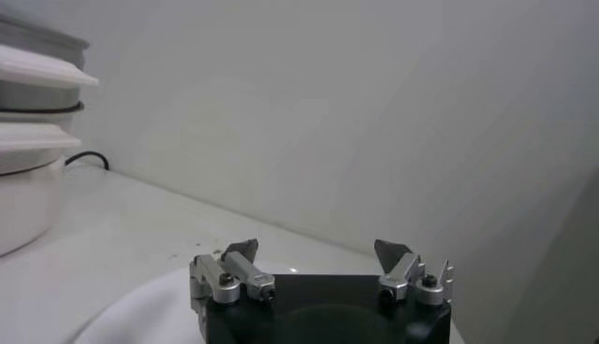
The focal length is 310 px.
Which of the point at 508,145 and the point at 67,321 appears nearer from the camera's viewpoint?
the point at 67,321

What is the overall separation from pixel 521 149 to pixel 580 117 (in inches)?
3.50

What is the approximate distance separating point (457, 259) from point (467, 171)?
0.500ft

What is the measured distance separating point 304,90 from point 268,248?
0.263 meters

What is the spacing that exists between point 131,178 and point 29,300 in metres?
0.354

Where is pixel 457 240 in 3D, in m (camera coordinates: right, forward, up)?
(0.260, 0.513, -0.113)

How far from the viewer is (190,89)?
21.35 inches

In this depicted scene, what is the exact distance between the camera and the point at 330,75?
50.0cm

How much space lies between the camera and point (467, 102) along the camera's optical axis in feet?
1.553

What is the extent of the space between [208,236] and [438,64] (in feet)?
1.438

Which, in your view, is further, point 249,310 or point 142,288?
point 142,288

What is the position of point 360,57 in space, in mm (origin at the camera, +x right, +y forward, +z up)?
(92, 488, 185)

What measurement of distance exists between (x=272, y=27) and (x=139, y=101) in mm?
278

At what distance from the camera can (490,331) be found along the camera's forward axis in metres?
0.533

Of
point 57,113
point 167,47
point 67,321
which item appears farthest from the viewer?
point 167,47

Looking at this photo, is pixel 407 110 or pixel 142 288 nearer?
pixel 142 288

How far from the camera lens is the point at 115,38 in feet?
1.797

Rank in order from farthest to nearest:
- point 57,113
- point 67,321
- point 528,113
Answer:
point 528,113
point 57,113
point 67,321

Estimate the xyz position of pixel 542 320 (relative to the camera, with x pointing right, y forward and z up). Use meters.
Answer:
(0.406, 0.515, -0.249)

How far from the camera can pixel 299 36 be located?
1.635ft

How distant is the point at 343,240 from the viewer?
54.6 cm

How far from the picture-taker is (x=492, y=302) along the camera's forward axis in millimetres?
522

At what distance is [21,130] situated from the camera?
0.816 feet
